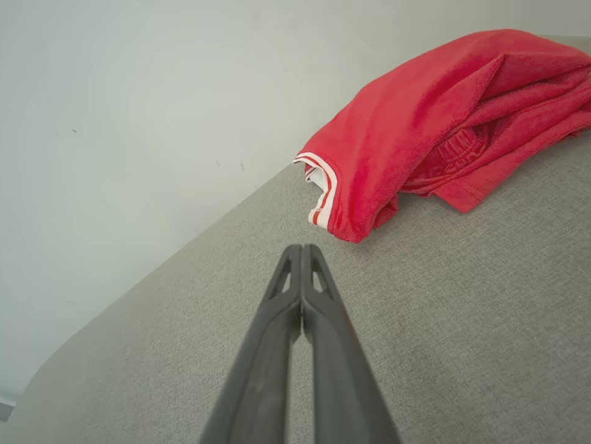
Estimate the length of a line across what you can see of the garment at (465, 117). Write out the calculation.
True size ≈ 21.1 cm
Endpoints: (309, 214), (577, 49)
Apparent size = sqrt((577 - 309)^2 + (214 - 49)^2) = 315 px
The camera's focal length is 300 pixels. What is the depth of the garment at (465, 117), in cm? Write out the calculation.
Depth = focal length * true size / apparent size = 300 * 21.1 / 315 = 20.1 cm
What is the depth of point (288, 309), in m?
0.08
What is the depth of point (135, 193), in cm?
59.9
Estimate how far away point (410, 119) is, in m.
0.21
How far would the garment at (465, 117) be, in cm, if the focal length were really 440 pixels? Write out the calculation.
Depth = focal length * true size / apparent size = 440 * 21.1 / 315 = 29.5 cm
